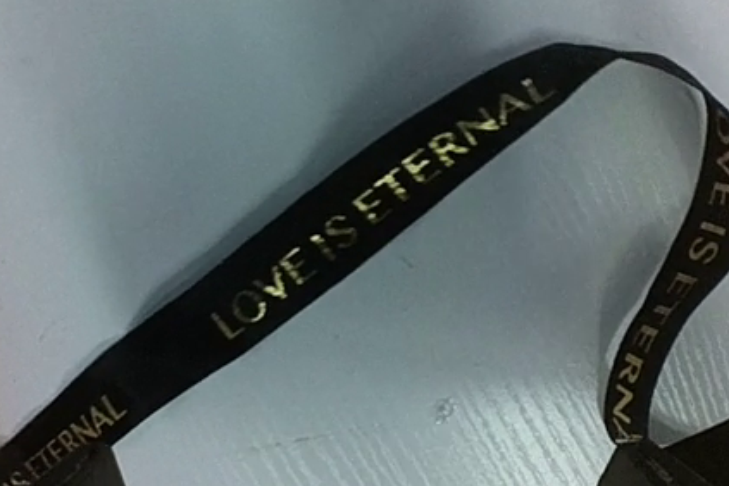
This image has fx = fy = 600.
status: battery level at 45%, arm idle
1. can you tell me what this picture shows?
a black ribbon with gold lettering curves across a pale surface, with dark gripper-like tips at the bottom corners.
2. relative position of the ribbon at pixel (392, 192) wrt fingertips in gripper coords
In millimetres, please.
6 mm right, 15 mm up, 79 mm forward
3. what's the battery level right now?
45%
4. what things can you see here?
a printed ribbon, a pale surface, dark gripper tips
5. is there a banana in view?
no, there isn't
